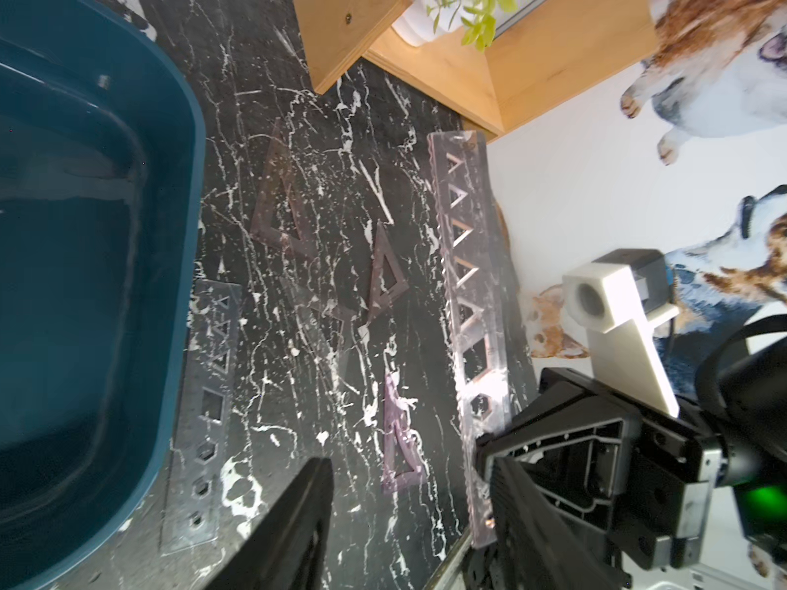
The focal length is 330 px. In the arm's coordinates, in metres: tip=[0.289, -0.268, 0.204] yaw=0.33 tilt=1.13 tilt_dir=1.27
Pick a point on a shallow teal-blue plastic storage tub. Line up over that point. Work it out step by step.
Shallow teal-blue plastic storage tub: at (79, 136)
Going straight down, the gripper lands at: (177, 443)
Gap right in the image ~ -0.088 m
Gap up in the image ~ 0.163 m
Image right, in the arm's axes = (cos(yaw), sin(yaw)) = (cos(0.33), sin(0.33)) = (0.946, 0.324)
Image up, in the arm's axes = (-sin(yaw), cos(yaw)) = (-0.324, 0.946)
Move = gap right * image right + gap up * image up = -0.088 * (0.946, 0.324) + 0.163 * (-0.324, 0.946) = (-0.136, 0.126) m
New position = tip + move = (0.289, -0.268) + (-0.136, 0.126) = (0.153, -0.142) m
Distance to move = sqrt((-0.136)**2 + 0.126**2) = 0.185 m
Already lined up (within 0.02 m)? 0.185 >= 0.02, so no
